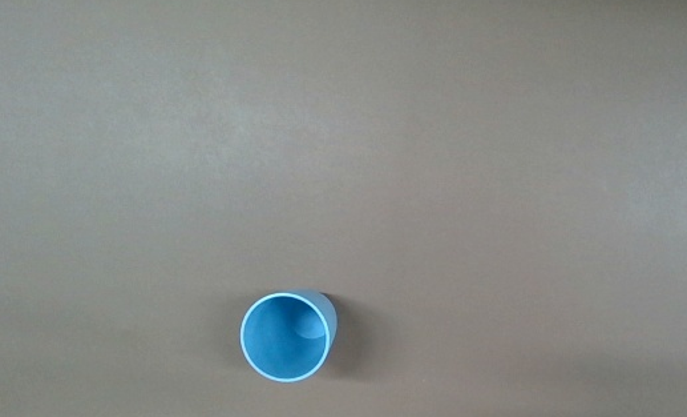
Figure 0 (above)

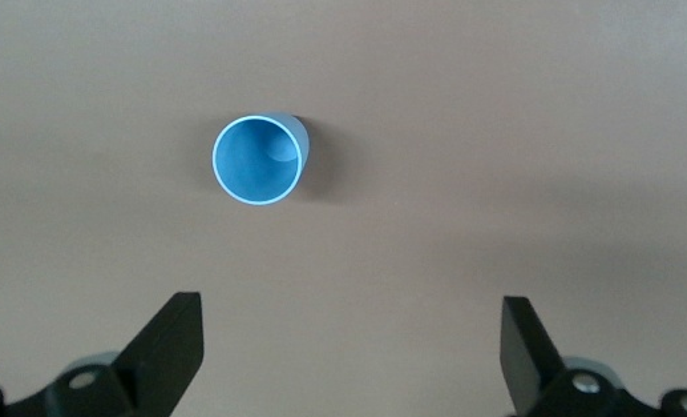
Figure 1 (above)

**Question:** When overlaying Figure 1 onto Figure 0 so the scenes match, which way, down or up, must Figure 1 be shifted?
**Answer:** down

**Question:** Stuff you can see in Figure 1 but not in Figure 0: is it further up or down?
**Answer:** down

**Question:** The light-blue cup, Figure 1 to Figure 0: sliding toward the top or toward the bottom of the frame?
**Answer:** toward the bottom

